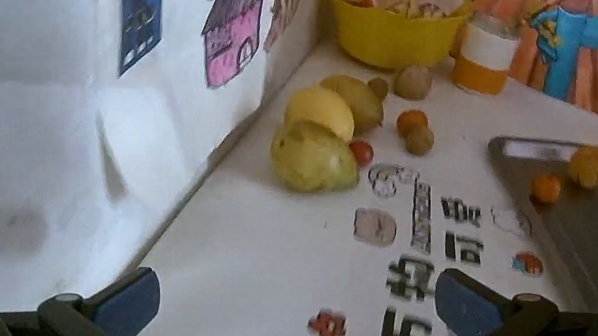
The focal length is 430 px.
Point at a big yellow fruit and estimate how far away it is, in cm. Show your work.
Position in the image: (321, 106)
Opposite edges: (289, 100), (354, 120)
Apparent size = √((354 - 289)² + (120 - 100)²) = 68 px
True size ≈ 5.8 cm
Depth = focal length · true size / apparent size = 430 · 5.8 / 68 = 36.7 cm
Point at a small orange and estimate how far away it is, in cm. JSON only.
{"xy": [408, 119], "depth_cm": 41.7}
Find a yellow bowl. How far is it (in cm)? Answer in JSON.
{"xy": [379, 37], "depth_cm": 52.4}
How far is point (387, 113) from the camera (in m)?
0.474
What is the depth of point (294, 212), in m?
0.314
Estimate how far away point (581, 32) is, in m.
0.770
